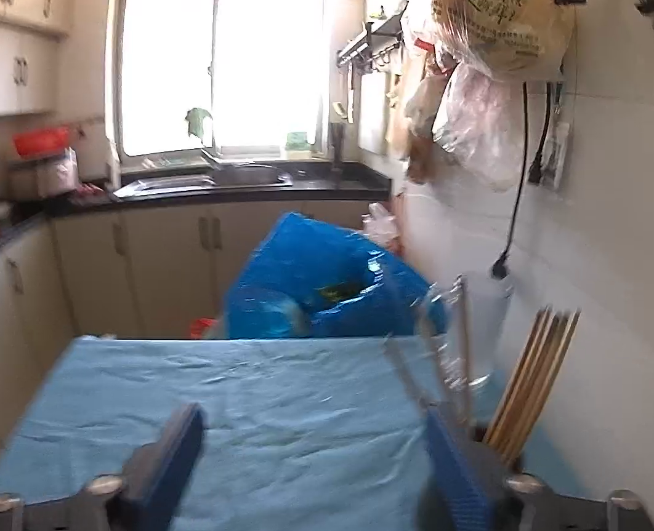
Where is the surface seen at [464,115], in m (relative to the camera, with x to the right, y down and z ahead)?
(0.254, -0.284, 0.638)

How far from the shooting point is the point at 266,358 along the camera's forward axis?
541mm

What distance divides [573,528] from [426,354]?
20.79 inches

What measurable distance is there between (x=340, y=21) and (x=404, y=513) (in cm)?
207.2

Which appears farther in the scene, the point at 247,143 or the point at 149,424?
the point at 247,143

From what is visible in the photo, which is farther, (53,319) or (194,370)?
(53,319)

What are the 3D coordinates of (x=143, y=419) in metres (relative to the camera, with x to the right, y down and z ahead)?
(-0.228, 0.186, 0.400)

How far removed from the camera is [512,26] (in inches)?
16.67

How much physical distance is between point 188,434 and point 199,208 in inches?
55.24

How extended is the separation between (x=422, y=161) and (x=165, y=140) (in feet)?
4.82

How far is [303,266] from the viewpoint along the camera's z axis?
840 mm

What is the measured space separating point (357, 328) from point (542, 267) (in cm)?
35.4

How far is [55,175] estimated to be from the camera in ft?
4.06

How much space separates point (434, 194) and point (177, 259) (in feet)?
3.33

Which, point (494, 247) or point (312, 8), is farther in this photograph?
point (312, 8)

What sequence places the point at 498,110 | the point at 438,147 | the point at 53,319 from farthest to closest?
1. the point at 53,319
2. the point at 438,147
3. the point at 498,110

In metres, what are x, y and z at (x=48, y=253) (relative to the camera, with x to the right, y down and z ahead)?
(-1.161, -0.085, 1.274)

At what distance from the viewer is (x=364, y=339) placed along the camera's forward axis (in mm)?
603

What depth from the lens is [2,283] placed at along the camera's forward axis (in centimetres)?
94.6

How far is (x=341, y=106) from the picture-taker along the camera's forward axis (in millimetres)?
1765

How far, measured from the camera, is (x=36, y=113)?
1.50 meters

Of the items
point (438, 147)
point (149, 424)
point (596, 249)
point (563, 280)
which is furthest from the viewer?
point (438, 147)

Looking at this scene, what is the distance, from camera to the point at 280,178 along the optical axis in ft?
5.33
